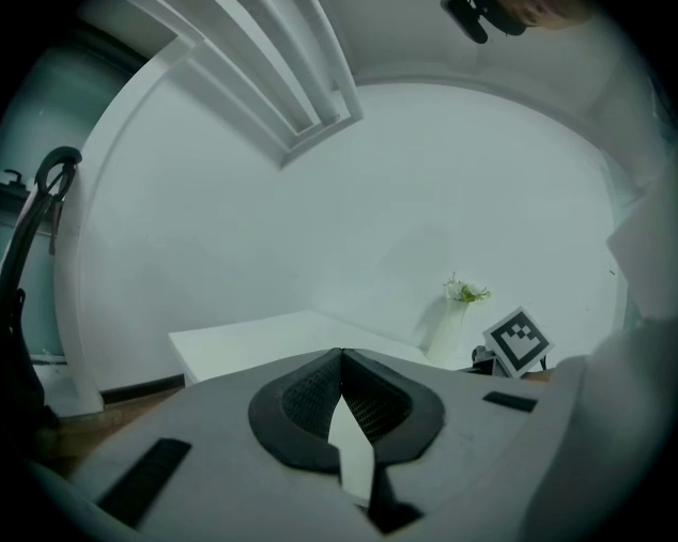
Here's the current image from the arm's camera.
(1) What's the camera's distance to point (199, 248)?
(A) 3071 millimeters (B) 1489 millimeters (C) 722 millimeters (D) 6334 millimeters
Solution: (C)
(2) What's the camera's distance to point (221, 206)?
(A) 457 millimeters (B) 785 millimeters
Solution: (B)
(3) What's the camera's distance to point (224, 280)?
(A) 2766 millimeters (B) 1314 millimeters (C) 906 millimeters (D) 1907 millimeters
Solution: (C)
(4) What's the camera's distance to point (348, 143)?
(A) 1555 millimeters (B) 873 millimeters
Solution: (B)
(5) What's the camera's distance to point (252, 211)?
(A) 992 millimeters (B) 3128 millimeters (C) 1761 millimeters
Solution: (A)
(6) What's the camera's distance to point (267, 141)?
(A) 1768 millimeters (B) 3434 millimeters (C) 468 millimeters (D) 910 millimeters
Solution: (D)
